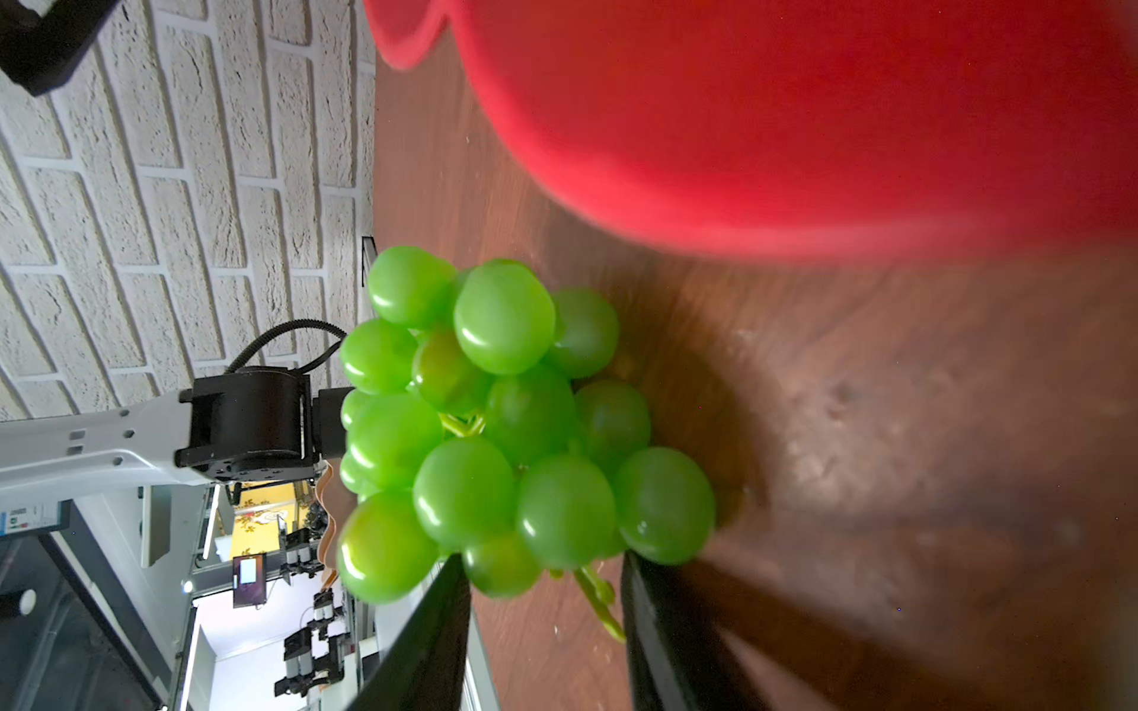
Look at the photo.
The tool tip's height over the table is 0.8 inches.
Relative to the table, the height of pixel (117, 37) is 9.1 inches.
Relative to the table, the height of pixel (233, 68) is 5.4 inches.
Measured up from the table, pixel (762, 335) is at 0.0 inches.
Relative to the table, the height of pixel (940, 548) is 0.0 inches.
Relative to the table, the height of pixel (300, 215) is 3.2 inches.
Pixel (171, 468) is 6.6 inches above the table.
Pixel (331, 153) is 1.6 inches above the table.
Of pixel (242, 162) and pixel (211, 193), pixel (211, 193) is higher.
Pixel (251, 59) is 4.7 inches above the table.
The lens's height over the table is 2.5 inches.
